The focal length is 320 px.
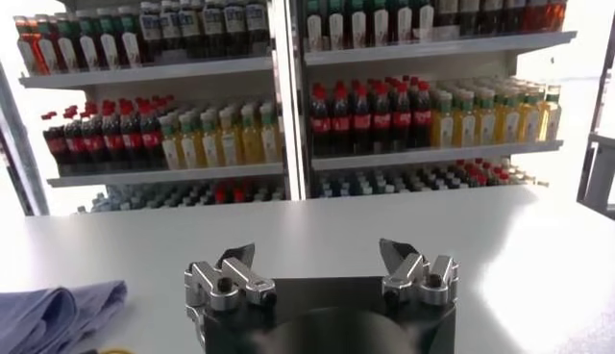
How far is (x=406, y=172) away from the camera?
1.387m

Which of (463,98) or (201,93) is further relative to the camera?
(201,93)

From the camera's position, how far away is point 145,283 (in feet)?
1.306

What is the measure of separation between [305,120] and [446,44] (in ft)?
1.705

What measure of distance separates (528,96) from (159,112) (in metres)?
1.316

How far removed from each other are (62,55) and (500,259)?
1394mm

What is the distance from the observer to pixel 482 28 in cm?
105.1

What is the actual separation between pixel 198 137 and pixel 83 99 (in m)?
0.744

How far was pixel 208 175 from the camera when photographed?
114.2 cm

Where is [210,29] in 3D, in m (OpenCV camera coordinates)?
(-0.337, -0.502, 1.056)

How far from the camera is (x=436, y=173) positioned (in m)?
1.327

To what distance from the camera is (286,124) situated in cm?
99.5

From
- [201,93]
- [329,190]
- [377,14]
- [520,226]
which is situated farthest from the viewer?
[201,93]

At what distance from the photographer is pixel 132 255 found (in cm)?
46.4

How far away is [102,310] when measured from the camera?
34.4 centimetres

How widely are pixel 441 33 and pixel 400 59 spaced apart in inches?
12.57

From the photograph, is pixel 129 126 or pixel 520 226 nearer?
pixel 520 226

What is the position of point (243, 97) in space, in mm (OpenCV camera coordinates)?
(-299, -358, 1398)

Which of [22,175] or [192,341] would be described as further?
[22,175]

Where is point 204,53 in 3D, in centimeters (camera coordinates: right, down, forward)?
(-36.9, -43.2, 108.6)

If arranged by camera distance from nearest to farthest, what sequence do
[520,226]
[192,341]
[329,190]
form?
[192,341]
[520,226]
[329,190]

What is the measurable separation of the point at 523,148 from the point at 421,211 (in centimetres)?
80.5

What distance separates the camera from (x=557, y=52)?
3.674 ft
